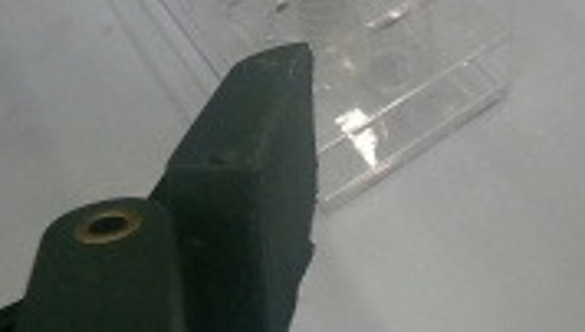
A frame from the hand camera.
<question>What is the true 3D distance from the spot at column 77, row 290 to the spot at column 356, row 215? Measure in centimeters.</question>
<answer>17.5 centimeters</answer>
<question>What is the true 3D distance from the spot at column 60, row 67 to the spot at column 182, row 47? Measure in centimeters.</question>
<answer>4.9 centimeters</answer>
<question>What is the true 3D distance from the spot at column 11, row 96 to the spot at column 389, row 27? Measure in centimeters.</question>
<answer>17.2 centimeters</answer>
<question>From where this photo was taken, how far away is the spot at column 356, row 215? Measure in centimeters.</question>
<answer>23.8 centimeters</answer>
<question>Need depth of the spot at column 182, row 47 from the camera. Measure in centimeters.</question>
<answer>29.5 centimeters</answer>
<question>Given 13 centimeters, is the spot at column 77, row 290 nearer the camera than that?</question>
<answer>Yep</answer>
